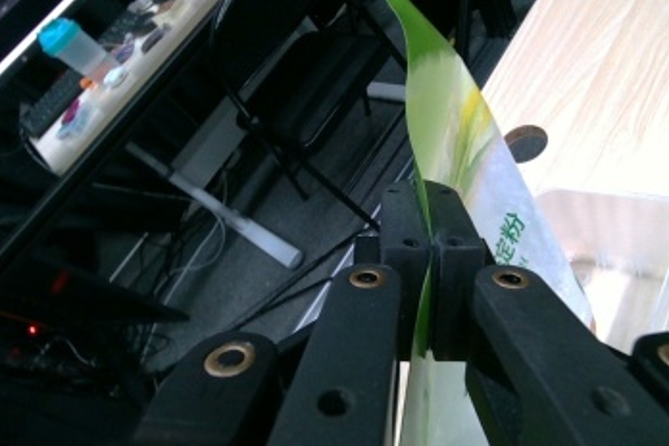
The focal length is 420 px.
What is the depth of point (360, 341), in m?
0.061
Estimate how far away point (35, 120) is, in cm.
112.8
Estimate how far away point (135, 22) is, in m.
1.169
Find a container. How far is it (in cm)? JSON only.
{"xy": [68, 45], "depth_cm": 94.2}
